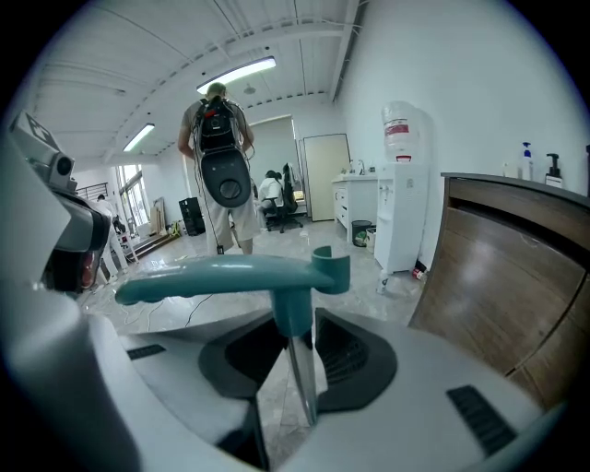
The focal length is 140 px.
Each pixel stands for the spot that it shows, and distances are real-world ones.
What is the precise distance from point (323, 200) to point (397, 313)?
2.58m

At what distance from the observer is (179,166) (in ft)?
10.55

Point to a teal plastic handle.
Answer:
(184, 279)

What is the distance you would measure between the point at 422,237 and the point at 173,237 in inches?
215.08

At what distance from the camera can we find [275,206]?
97.87 inches

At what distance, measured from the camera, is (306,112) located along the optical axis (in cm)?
257.7

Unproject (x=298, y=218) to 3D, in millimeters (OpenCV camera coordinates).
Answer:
(28, -518, 3558)

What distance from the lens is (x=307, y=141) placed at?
2604mm

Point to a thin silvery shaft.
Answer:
(302,383)

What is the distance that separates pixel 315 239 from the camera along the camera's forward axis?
204.9 centimetres

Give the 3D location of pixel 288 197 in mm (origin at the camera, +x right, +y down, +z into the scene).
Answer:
(-171, -760, 2547)

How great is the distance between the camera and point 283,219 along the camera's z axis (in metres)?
2.86

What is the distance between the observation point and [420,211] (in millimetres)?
808

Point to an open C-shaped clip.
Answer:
(331, 265)

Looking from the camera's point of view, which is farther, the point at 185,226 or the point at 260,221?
the point at 185,226

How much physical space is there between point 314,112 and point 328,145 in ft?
3.31

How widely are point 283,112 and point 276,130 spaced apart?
0.47 m

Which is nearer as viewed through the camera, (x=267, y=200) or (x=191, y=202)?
(x=267, y=200)

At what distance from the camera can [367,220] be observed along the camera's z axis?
1641 mm

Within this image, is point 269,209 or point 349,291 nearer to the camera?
point 349,291

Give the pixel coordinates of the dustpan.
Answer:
[231, 276]
